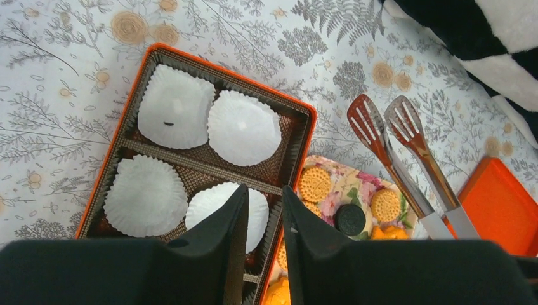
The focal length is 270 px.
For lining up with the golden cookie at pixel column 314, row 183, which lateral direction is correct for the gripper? Right
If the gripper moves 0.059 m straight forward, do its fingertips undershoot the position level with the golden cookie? Yes
